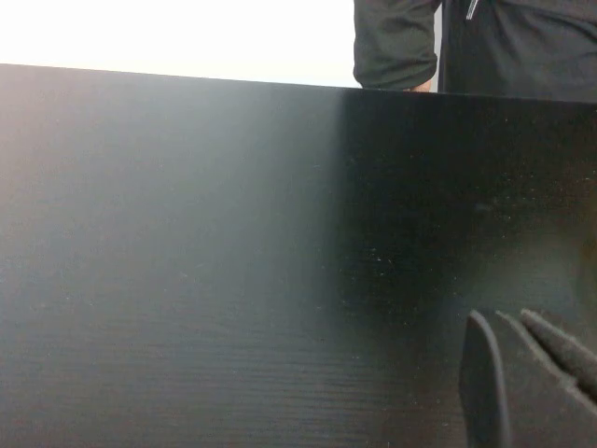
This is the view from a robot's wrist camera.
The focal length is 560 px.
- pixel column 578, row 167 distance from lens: 15 in
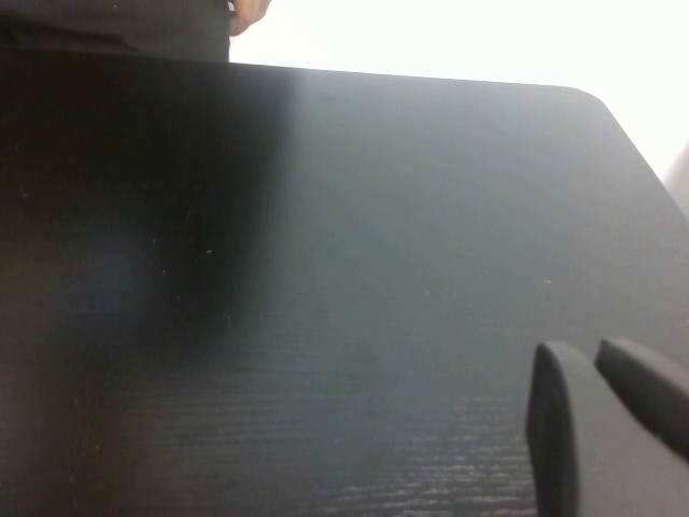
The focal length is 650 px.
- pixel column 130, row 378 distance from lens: 11 in
